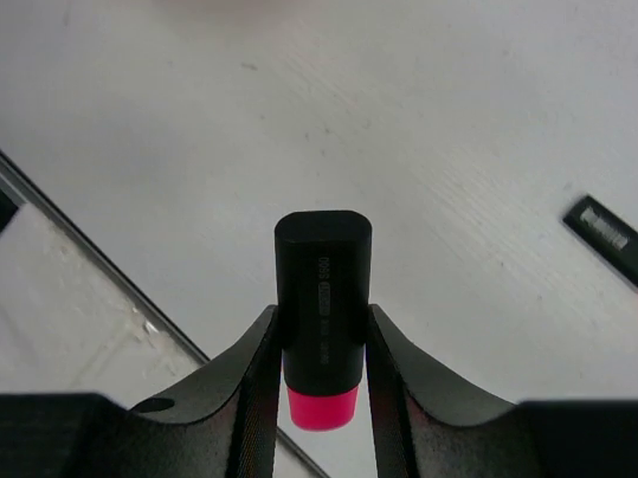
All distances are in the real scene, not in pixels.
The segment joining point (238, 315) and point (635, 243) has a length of 27.5 cm.
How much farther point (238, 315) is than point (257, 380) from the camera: 26.0 cm.
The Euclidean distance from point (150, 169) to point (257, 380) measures 30.8 cm.
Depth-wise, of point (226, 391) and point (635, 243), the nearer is point (226, 391).
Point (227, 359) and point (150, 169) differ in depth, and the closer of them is point (227, 359).
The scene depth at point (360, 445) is 33.4 cm.
